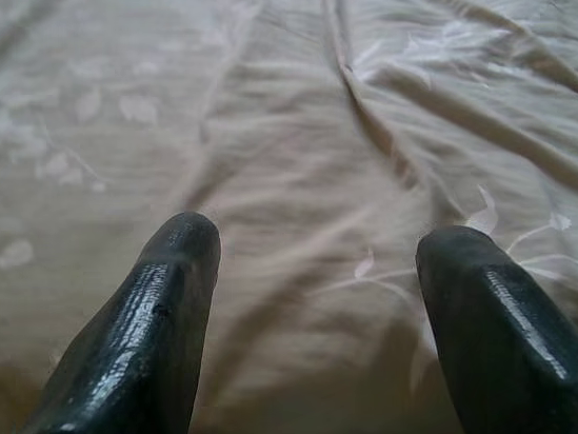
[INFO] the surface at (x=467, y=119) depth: 352 millimetres
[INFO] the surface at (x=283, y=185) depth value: 309 millimetres
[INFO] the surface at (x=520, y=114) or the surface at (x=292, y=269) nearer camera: The surface at (x=292, y=269)
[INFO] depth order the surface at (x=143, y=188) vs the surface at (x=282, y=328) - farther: The surface at (x=143, y=188)
